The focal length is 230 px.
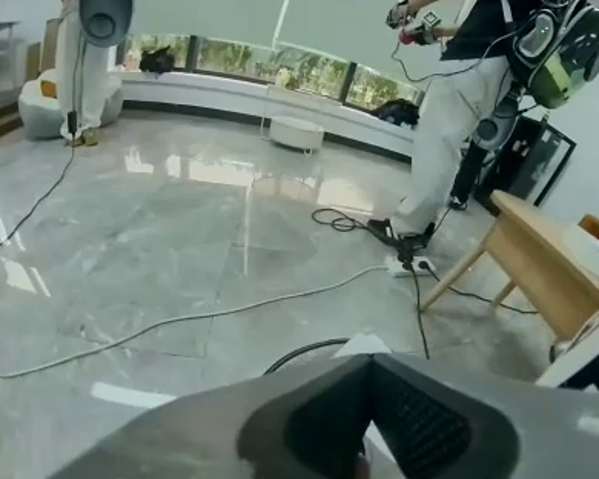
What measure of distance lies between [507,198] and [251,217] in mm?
873

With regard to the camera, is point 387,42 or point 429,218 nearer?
point 429,218

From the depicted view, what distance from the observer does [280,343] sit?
1.774ft

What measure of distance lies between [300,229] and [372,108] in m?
2.128

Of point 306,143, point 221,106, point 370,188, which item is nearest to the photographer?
point 370,188

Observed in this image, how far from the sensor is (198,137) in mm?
1636

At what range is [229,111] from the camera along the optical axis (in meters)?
2.134

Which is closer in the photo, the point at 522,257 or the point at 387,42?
the point at 522,257

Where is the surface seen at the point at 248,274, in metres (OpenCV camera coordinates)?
(-0.154, 0.102, 0.705)

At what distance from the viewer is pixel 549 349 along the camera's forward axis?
21.16 inches

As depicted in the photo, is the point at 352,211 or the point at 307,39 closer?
the point at 352,211

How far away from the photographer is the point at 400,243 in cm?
89.6

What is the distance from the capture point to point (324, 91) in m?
2.244

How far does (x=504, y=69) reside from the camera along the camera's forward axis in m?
0.470

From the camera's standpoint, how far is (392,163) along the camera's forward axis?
2232 millimetres

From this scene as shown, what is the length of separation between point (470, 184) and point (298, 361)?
5.743 ft

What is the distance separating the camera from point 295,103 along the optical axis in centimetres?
209.4

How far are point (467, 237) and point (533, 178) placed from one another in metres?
1.204

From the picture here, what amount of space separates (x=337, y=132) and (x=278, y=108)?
0.629m

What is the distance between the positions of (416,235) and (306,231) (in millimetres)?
471

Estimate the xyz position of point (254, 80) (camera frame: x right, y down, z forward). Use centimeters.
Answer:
(-54.0, -161.7, 219.1)

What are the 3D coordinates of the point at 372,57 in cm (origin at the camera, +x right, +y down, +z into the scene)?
(63.7, -188.4, 193.8)

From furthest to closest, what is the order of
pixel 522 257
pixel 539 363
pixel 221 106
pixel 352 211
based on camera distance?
pixel 221 106
pixel 352 211
pixel 539 363
pixel 522 257
